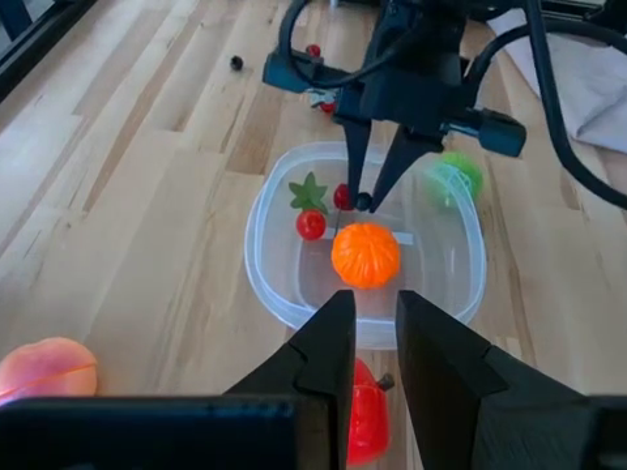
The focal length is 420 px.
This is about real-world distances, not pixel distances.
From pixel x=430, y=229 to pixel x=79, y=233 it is 289 mm.
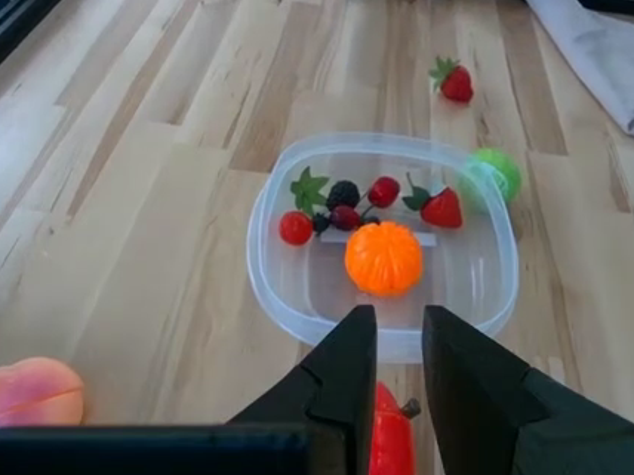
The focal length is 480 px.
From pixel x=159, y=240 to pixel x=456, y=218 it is 219 mm.
